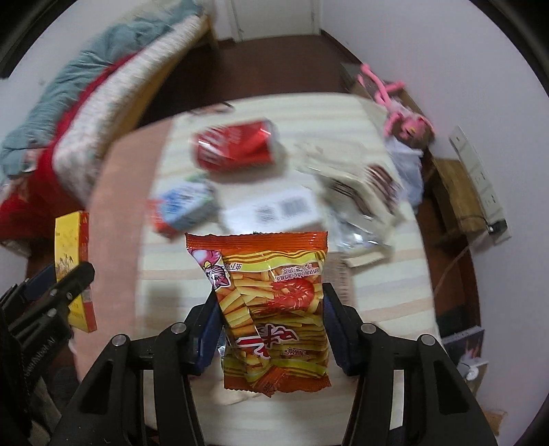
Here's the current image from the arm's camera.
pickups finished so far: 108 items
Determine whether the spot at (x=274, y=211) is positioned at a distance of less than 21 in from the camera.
Yes
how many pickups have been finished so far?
108 items
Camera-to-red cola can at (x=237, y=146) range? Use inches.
~10 in
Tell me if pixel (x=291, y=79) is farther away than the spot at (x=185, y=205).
Yes
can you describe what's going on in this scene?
a dark gripper is holding a colorful snack packet above a light tabletop. there's a red can, a blue item, a white box-like item and some crinkly packaging on the table behind it. further back there's a bed with rumpled covers and something pink off to the right.
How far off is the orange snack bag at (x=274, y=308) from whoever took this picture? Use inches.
~4 in
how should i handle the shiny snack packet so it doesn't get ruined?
hold it gently by the edges so you don't crush what's inside or burst the packet.
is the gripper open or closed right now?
it's closed around something it's holding.
